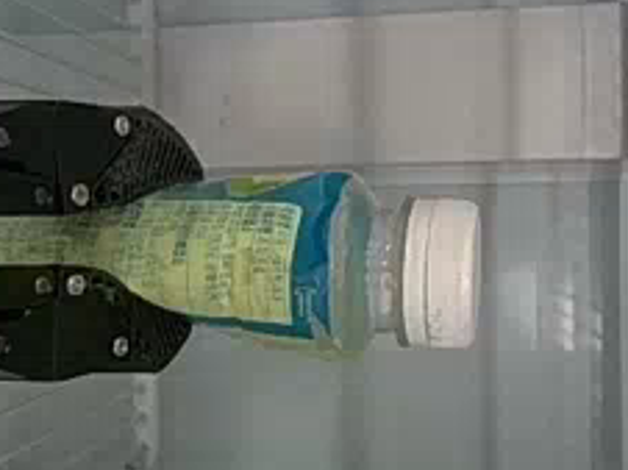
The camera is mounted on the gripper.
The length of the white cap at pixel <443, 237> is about 3.8 cm.
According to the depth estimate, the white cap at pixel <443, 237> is 15.1 cm from the camera.
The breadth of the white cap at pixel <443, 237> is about 1.9 cm.
